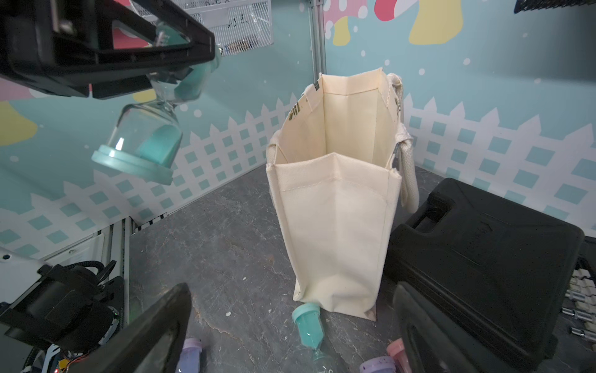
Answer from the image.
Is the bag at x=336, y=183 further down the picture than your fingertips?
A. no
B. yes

A.

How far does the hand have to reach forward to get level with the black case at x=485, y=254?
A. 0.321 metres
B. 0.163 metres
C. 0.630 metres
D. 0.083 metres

B.

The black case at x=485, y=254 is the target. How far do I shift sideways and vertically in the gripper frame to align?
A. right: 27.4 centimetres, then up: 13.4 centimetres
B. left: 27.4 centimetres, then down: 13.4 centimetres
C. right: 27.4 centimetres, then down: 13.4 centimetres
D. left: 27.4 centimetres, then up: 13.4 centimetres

C.

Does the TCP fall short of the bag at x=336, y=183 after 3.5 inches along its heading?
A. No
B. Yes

B.

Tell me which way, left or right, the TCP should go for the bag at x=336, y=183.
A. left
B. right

B.

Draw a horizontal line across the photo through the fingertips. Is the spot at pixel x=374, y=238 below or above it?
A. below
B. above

B.

